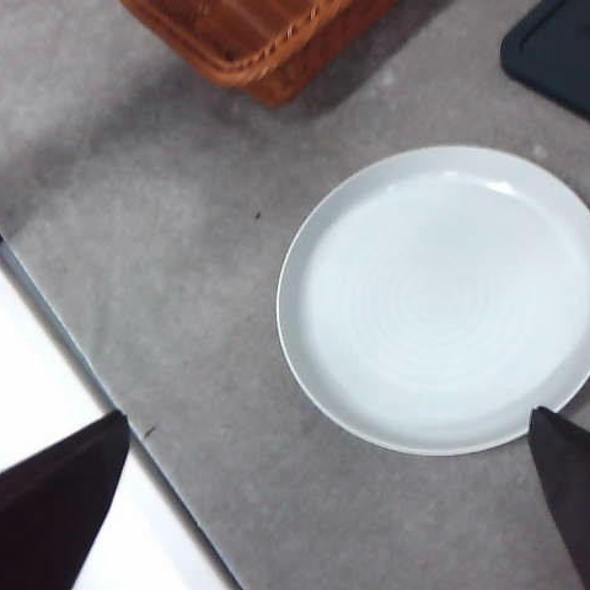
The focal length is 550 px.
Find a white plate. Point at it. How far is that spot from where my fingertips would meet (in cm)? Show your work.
Where the fingertips would meet: pixel (333, 426), depth ~ 12.3 cm
White plate: pixel (443, 296), depth ~ 32.3 cm
Ahead = object depth - fingertip depth = 32.3 - 12.3 = 20.0 cm
Right of the fingertips ~ 6.5 cm
Down from the fingertips ~ -2.8 cm
Total distance = sqrt(ahead**2 + right**2 + down**2) = sqrt(20.0**2 + 6.5**2 + (-2.8)**2) = 21.2 cm
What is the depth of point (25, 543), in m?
0.087
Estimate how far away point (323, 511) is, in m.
0.297
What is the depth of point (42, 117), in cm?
50.2
